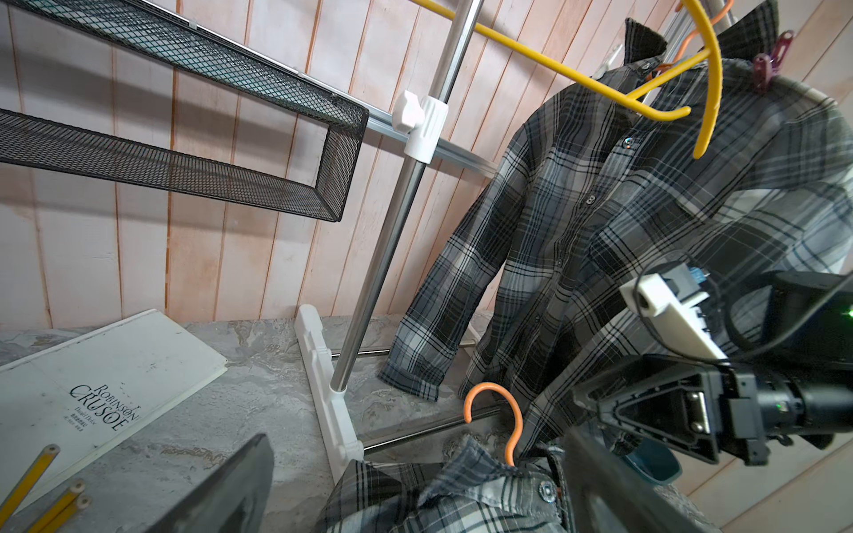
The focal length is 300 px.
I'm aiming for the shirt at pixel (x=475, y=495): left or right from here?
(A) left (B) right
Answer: B
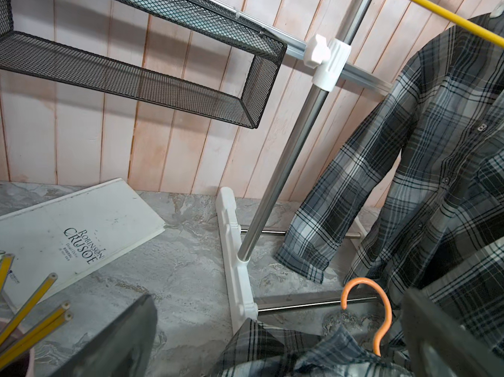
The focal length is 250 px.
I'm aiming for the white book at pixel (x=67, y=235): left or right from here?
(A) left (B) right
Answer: A
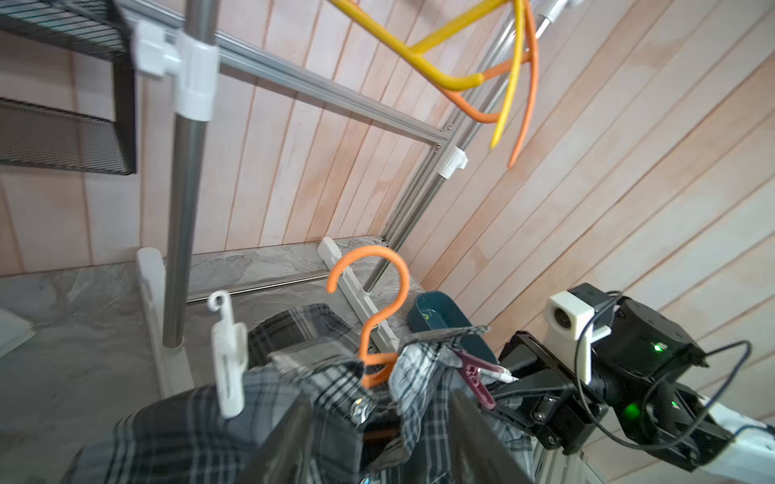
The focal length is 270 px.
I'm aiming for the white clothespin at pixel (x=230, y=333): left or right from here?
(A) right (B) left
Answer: B
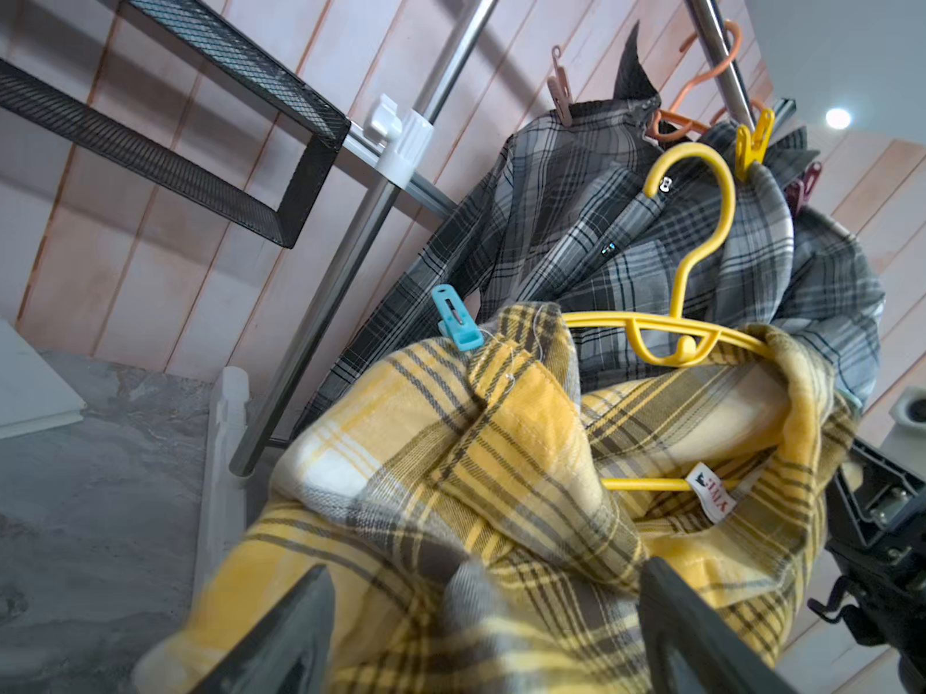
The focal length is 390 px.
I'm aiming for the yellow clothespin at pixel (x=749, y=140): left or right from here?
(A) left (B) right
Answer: B
